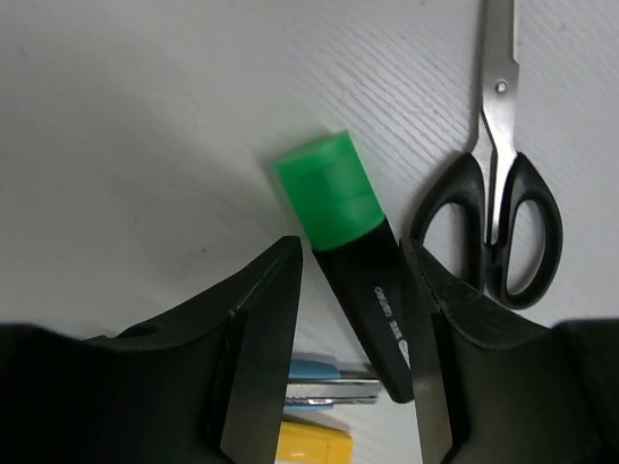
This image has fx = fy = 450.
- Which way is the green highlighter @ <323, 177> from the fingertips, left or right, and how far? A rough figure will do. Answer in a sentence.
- Measured sideways from the fingers, the position of the green highlighter @ <323, 177> is 7 mm to the left.
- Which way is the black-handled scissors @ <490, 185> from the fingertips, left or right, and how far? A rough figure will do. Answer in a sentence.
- Measured sideways from the fingers, the position of the black-handled scissors @ <490, 185> is 52 mm to the right.
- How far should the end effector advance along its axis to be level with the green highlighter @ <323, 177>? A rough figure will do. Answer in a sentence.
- Counting only the direction the gripper points, the green highlighter @ <323, 177> is ahead of the jaw tips by 10 mm.
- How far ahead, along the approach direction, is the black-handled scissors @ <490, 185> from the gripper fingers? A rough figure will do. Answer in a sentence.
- Moving straight along its axis, the tool tip reaches the level of the black-handled scissors @ <490, 185> after 26 mm.
